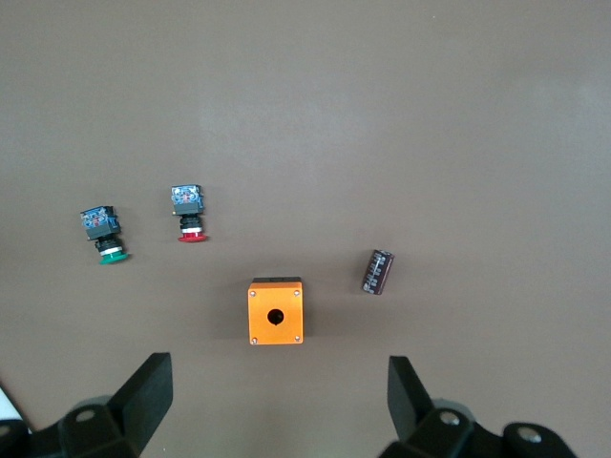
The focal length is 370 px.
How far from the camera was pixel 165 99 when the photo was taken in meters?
0.512

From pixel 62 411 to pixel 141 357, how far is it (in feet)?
0.508

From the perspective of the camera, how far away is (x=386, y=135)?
0.528 meters

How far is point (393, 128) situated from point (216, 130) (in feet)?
0.827

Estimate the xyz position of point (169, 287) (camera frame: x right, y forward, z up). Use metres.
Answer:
(-0.206, 0.548, -0.085)

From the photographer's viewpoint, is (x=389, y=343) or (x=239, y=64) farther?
(x=389, y=343)

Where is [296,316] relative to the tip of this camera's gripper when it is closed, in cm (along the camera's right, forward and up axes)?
(-0.5, 33.0, -5.5)

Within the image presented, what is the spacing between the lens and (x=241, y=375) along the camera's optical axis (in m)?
0.571

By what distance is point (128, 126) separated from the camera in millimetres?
515

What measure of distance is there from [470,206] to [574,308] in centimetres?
23.9

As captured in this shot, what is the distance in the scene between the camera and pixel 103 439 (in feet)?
0.319

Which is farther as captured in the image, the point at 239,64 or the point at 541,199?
the point at 541,199

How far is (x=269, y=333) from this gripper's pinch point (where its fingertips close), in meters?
0.344

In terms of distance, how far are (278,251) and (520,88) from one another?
16.60 inches

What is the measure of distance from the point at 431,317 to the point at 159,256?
421 mm

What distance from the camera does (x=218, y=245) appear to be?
1.780 feet

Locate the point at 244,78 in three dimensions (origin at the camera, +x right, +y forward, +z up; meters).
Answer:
(-0.088, 0.512, 0.211)

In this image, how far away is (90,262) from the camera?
1.769ft

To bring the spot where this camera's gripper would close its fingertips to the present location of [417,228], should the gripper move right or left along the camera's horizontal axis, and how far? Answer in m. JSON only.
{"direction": "right", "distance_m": 0.174}

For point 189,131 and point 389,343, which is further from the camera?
point 389,343

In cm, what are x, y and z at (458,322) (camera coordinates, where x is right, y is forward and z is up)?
(23.4, 57.0, -14.4)

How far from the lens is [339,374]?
0.576 meters

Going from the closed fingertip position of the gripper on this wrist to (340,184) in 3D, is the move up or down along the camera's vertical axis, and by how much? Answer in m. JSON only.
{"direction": "up", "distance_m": 0.126}

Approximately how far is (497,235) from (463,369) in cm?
21.9

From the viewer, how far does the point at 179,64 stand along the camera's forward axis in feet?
1.660
